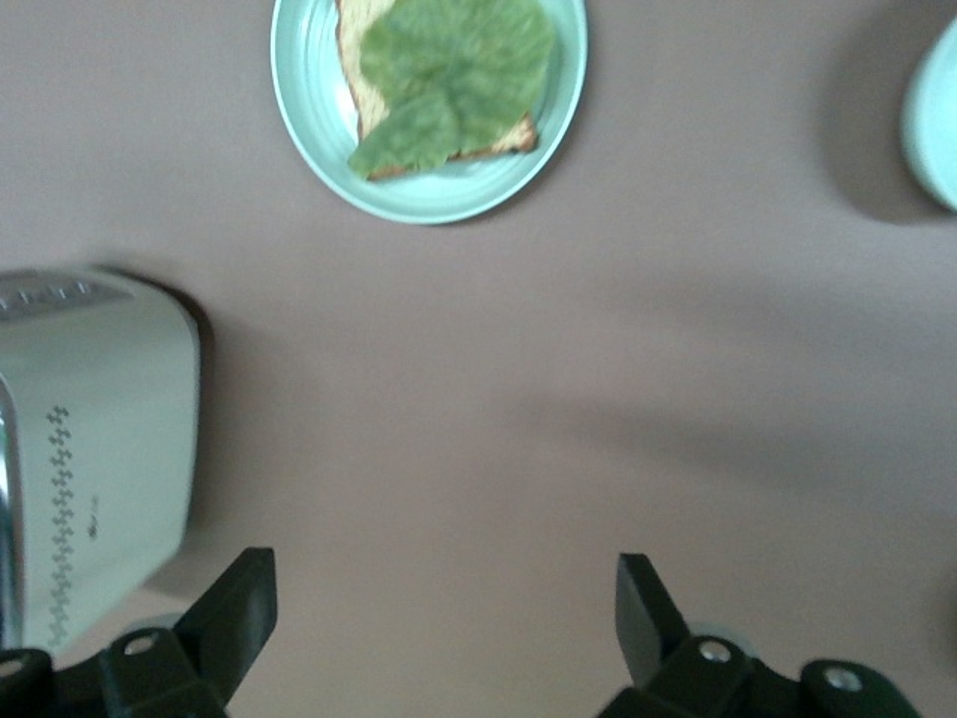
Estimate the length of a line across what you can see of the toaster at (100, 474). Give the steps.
True size: about 25.0 cm
Edge pixels: (100, 271), (100, 618)
Size in the image = 618 - 271 = 347 px
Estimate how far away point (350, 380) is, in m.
0.448
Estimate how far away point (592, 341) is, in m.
0.409
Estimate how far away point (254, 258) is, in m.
0.433
